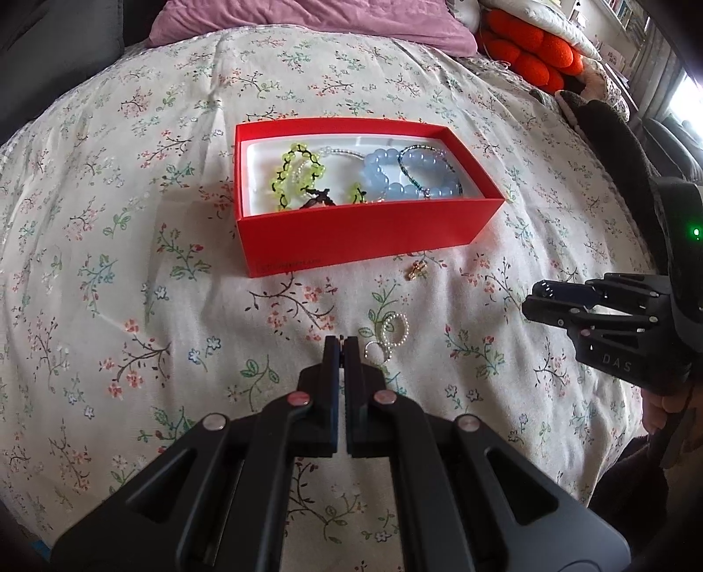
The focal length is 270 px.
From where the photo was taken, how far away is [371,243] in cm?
17.1

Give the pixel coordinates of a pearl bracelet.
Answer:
(391, 334)

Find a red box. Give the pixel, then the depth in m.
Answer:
(364, 233), 0.157 m

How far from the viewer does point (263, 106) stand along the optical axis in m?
0.247

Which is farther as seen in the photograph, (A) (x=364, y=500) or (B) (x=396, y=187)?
(B) (x=396, y=187)

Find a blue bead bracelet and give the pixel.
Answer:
[395, 175]

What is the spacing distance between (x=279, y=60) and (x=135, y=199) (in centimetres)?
26.5

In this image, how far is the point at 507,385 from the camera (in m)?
0.154

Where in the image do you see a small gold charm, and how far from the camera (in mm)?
(415, 271), 188 mm

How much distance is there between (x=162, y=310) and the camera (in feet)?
0.463

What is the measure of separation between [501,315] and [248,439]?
19.1 centimetres

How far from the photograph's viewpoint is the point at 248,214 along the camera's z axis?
0.141 m

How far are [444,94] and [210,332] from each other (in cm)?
43.5

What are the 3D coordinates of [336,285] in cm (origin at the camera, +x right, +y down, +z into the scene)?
(-0.2, 0.5, 17.2)

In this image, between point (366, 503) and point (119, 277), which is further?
point (119, 277)

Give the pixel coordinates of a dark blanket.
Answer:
(614,145)

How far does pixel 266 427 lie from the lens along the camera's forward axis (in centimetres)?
6.4

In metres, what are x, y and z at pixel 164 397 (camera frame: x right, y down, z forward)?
(-0.101, 0.070, 0.121)

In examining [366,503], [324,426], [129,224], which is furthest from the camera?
[129,224]

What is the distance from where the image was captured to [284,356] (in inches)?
5.84

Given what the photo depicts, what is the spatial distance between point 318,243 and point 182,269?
9.2 cm

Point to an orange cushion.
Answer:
[531,53]

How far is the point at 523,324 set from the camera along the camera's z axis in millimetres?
179
